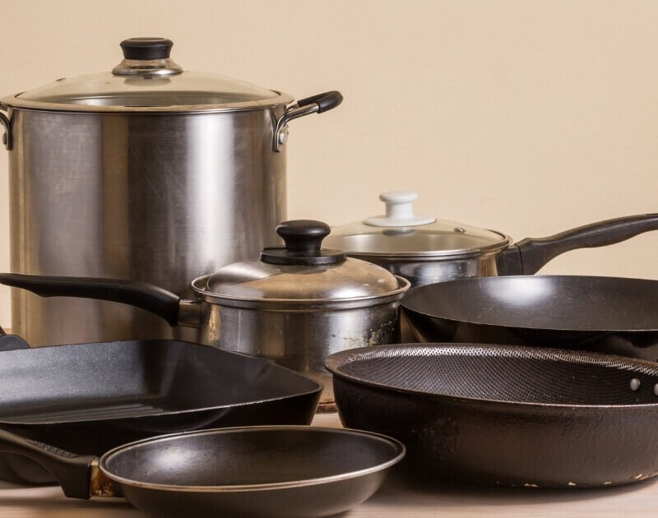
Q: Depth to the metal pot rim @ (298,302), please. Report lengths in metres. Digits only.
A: 1.24
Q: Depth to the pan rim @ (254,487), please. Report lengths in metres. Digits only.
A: 1.00
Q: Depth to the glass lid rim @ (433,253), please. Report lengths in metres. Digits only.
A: 1.40
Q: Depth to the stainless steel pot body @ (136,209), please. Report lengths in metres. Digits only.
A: 1.40
